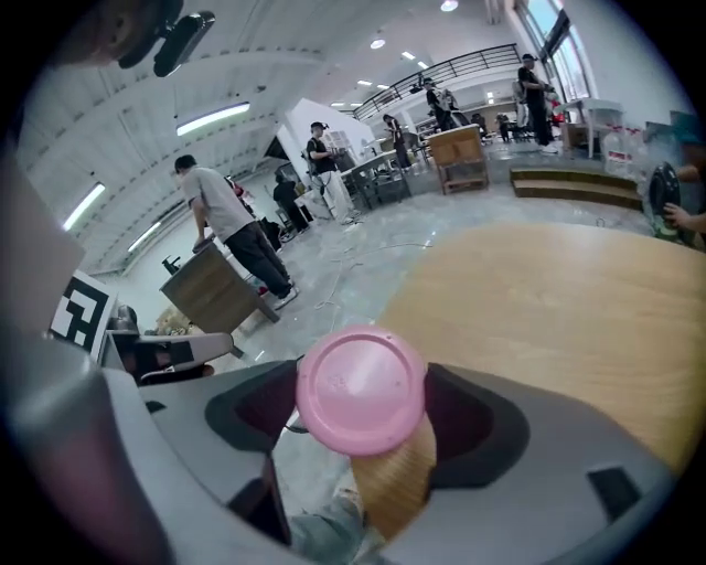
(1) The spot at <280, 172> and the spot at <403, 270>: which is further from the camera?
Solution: The spot at <280, 172>.
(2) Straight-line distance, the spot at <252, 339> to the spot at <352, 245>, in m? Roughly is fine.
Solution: 1.3 metres.
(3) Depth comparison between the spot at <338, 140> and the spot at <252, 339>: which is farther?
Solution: The spot at <338, 140>.
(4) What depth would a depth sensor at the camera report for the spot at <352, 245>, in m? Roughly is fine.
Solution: 1.8 metres.
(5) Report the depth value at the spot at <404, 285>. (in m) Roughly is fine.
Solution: 0.3 metres.
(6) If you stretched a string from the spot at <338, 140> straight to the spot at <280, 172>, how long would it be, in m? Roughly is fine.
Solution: 1.9 metres.
